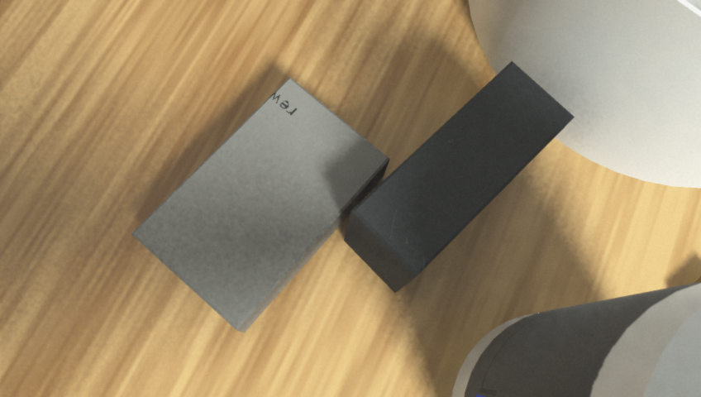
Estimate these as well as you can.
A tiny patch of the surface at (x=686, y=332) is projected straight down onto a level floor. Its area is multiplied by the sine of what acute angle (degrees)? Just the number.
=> 35
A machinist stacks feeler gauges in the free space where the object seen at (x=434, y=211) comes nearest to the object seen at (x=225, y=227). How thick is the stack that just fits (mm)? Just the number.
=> 4
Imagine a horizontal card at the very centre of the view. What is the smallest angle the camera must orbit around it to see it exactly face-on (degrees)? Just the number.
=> 16
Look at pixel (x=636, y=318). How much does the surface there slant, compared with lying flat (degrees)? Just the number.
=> 89
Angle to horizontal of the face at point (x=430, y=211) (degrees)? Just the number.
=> 0
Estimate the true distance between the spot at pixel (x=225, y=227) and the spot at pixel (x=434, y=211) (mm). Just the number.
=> 63
